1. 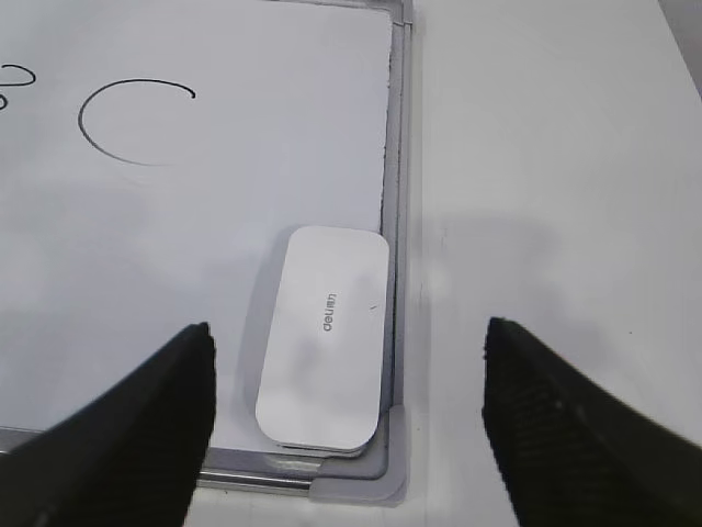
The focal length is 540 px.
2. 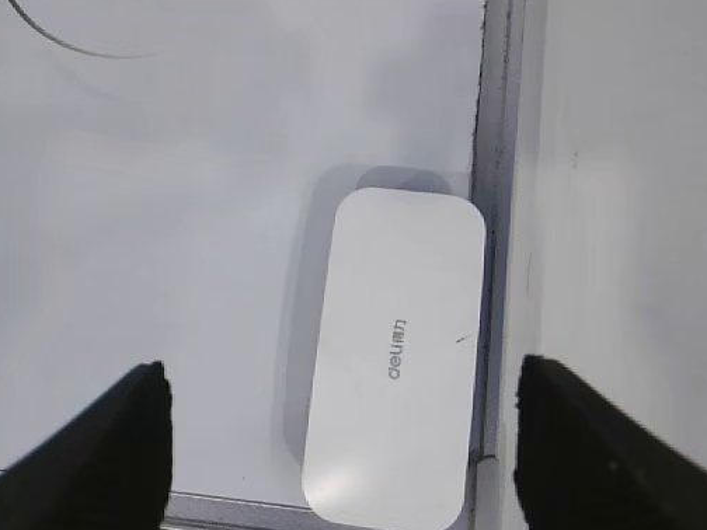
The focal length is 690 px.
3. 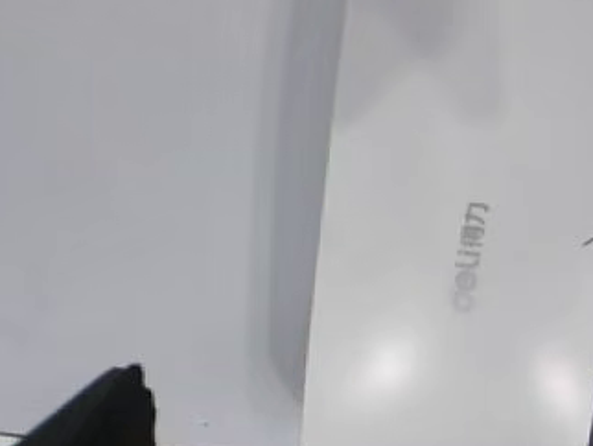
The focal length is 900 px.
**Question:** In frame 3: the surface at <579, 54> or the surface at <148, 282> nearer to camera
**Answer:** the surface at <579, 54>

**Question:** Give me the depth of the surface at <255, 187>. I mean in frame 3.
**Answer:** ~21.8 cm

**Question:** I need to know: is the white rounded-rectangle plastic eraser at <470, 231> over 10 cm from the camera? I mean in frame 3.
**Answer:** yes

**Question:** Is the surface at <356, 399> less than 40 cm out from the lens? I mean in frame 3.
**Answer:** yes

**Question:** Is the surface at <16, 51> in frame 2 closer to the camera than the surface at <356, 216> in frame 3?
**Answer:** no

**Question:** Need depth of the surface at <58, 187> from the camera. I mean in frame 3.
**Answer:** ~22.7 cm

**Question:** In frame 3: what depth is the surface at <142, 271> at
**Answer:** ~22.7 cm

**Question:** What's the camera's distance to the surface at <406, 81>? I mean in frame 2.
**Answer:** ~31.5 cm

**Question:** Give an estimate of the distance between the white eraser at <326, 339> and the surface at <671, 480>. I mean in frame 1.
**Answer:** ~22.6 cm

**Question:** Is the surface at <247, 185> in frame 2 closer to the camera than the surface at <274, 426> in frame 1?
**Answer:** no

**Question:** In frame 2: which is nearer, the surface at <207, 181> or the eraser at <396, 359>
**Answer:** the eraser at <396, 359>

